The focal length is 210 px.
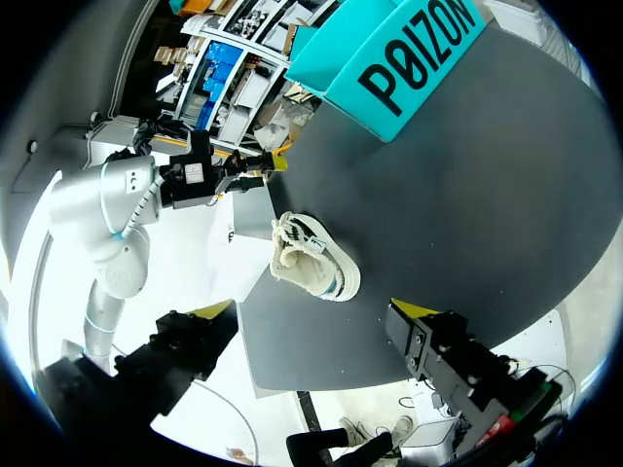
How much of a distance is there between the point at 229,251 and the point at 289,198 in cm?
21.9

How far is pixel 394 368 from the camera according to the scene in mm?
239

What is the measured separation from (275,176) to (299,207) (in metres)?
0.217

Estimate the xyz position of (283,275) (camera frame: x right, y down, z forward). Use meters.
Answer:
(-0.053, 0.079, 0.360)

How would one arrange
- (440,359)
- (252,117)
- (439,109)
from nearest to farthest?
(440,359) < (439,109) < (252,117)

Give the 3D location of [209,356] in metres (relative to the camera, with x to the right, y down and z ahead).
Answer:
(-0.047, 0.057, 0.072)

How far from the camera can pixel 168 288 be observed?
124.2 centimetres

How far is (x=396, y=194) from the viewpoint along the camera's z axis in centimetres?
29.9

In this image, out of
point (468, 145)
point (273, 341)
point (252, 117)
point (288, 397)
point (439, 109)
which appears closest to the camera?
point (468, 145)

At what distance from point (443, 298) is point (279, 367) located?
472 millimetres

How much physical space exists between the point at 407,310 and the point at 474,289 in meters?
0.176

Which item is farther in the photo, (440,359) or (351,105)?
(351,105)

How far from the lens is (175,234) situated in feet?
4.858

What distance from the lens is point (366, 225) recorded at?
0.340 meters

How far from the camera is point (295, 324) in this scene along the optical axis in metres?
0.452

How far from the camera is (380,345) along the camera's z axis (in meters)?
0.271

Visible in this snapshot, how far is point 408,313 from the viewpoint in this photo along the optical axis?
0.085 meters

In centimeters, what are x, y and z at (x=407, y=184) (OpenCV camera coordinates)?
(14.3, -7.2, 28.5)

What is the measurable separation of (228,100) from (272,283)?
2252 millimetres

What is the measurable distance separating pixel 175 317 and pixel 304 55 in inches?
21.86

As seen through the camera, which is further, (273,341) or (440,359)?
(273,341)

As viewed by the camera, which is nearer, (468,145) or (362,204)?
(468,145)

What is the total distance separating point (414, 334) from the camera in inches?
2.86
